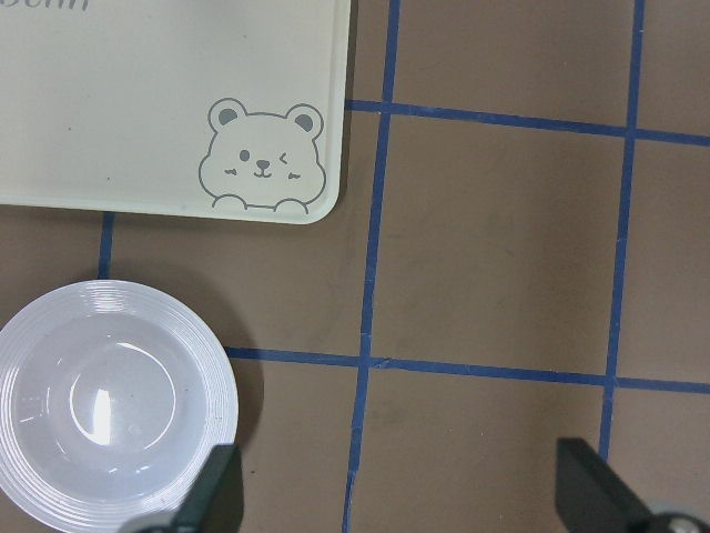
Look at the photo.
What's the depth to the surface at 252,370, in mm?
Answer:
The depth is 480 millimeters.
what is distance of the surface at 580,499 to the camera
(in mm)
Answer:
Maybe 131 millimeters.
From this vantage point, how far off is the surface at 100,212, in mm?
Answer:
Somewhere near 471 millimeters.
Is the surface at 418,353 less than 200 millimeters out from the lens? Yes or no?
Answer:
no
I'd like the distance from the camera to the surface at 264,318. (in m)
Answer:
Depth: 0.480 meters.
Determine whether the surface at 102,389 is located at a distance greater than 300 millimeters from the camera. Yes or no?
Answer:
yes
